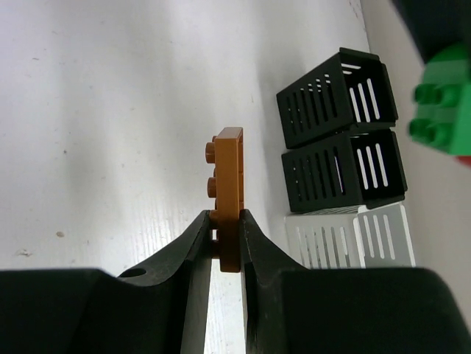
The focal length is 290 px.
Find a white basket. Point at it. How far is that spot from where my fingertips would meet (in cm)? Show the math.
Where the fingertips would meet: pixel (226, 216), depth: about 14.9 cm
White basket: pixel (326, 239), depth: about 30.6 cm
Forward = object depth - fingertip depth = 30.6 - 14.9 = 15.7 cm
Right of the fingertips: about 9.9 cm
Down from the fingertips: about 4.4 cm
Distance = sqrt(forward^2 + right^2 + down^2) = sqrt(15.7^2 + 9.9^2 + 4.4^2) = 19.1 cm
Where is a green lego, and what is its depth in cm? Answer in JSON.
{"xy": [440, 125], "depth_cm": 12.3}
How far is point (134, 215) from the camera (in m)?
0.274
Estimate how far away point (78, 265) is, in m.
0.246
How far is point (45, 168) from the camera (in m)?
0.244
